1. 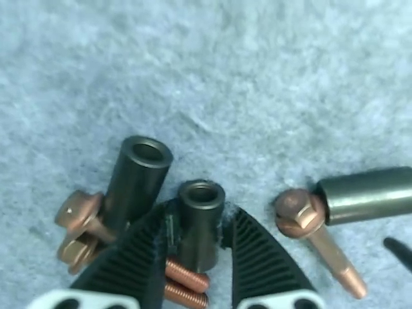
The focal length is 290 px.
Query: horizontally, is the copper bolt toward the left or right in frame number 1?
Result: Right.
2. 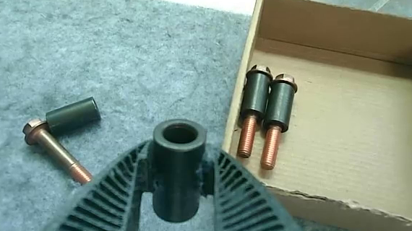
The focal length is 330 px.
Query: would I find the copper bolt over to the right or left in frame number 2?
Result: Left.
